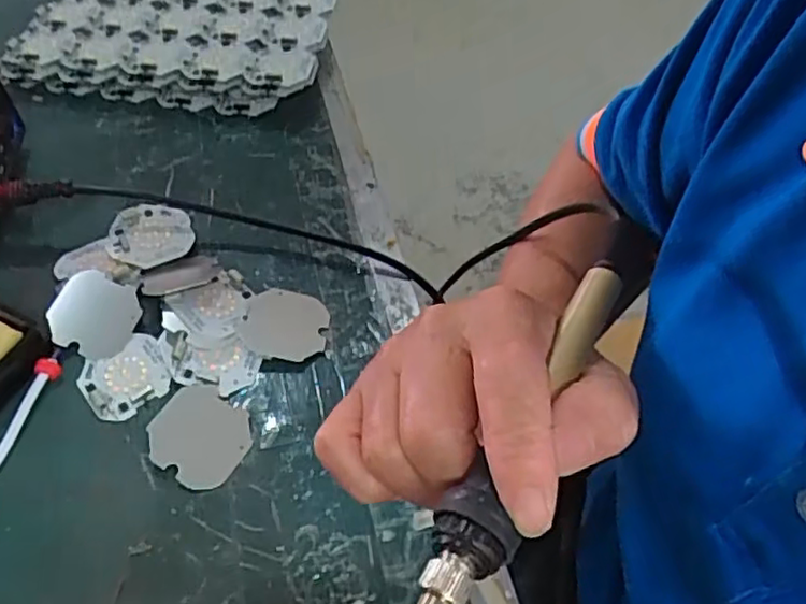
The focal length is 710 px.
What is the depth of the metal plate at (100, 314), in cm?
40.2
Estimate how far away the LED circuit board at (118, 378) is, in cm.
38.2
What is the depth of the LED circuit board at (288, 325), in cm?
40.0
